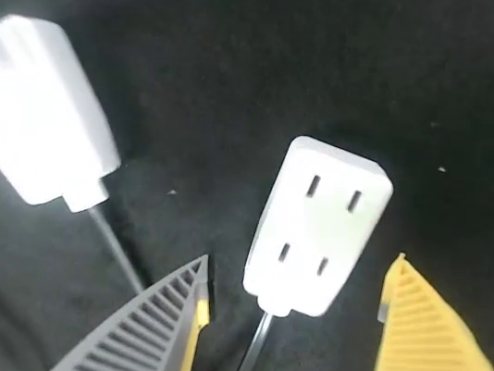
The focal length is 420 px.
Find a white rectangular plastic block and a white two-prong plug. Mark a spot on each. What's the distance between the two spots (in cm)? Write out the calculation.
White rectangular plastic block: pixel (18, 81), depth ~ 11.9 cm
White two-prong plug: pixel (329, 197), depth ~ 11.9 cm
Difference in the image plane ~ 9.3 cm
Depth difference = 11.9 - 11.9 = 0.0 cm
Distance = sqrt(difference in the image plane**2 + depth difference**2) = sqrt(9.3**2 + 0.0**2) = 9.3 cm
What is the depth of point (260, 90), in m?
0.133
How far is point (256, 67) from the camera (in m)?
0.132
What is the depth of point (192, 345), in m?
0.107
